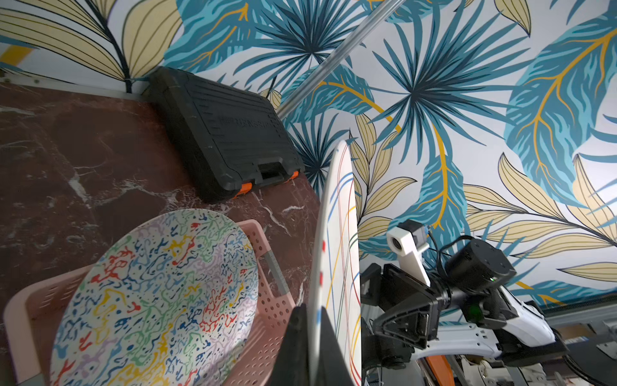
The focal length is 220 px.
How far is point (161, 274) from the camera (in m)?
0.27
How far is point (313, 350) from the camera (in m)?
0.07
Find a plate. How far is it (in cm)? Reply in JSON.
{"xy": [157, 319], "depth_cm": 26.3}
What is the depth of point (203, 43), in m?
0.46
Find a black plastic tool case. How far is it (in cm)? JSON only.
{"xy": [226, 130], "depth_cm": 48.7}
